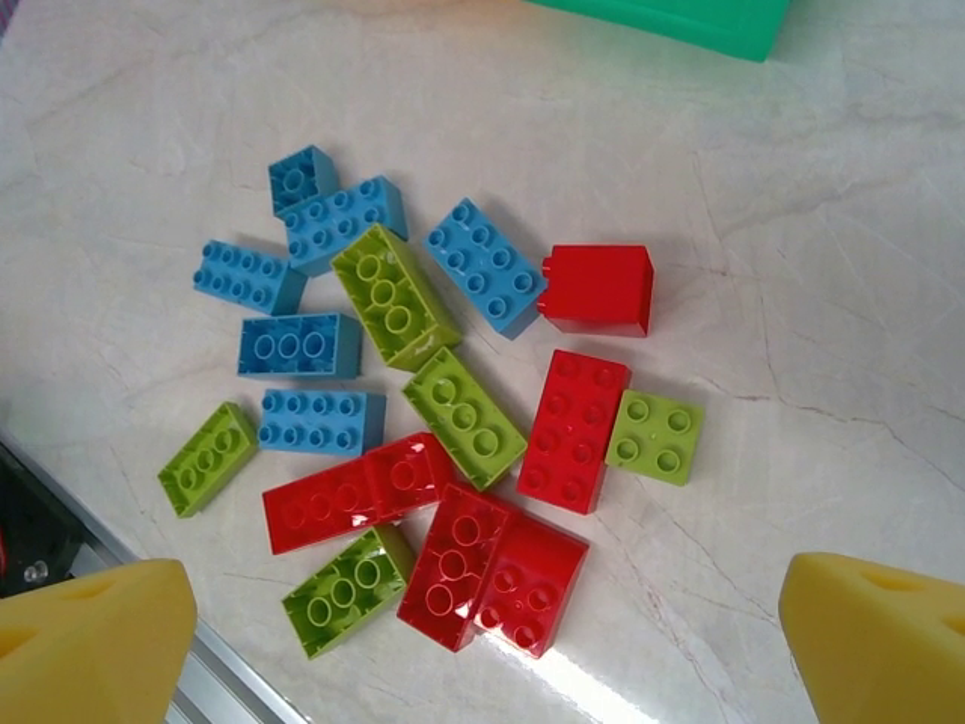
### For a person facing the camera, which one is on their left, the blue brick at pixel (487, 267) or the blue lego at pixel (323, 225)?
the blue brick

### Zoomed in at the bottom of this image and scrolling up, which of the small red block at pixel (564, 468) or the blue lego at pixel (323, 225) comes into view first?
the small red block

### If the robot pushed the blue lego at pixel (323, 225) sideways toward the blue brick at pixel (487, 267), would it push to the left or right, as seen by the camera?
right

